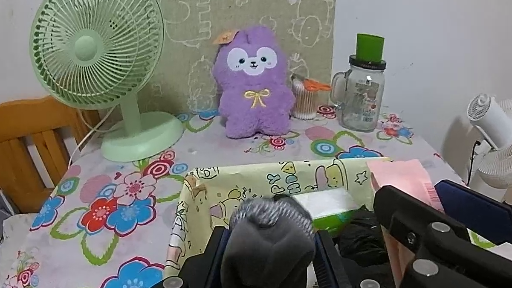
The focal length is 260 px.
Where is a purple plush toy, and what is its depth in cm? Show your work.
Pixel: (250, 68)
Endpoints: (221, 88), (286, 77)
Size in the image = √((286 - 221)² + (88 - 77)²) = 66 px
Physical size ≈ 11.9 cm
Distance = focal length · physical size / size in the image = 260 · 11.9 / 66 = 46.9 cm
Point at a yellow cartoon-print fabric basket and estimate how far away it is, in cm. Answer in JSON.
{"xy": [212, 193], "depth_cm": 23.3}
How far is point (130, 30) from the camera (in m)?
0.278
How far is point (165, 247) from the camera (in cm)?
27.1
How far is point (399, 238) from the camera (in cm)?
9.4
